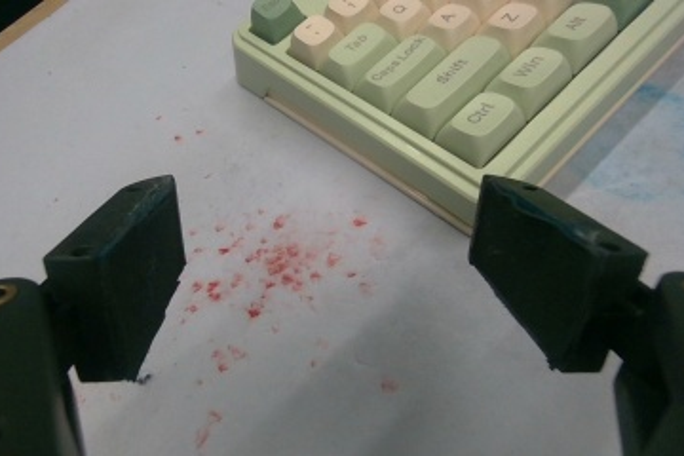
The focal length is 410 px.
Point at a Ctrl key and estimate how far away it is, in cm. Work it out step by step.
Pixel: (485, 124)
Edge pixels: (455, 155), (510, 100)
Size in pixels = √((510 − 455)² + (155 − 100)²) = 78 px
Physical size ≈ 2.3 cm
Distance = focal length × physical size / size in pixels = 410 × 2.3 / 78 = 12.1 cm
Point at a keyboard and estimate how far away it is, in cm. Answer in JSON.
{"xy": [458, 90], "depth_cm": 13.2}
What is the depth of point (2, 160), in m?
0.245
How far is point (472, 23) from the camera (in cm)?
14.7
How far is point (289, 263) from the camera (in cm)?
15.4
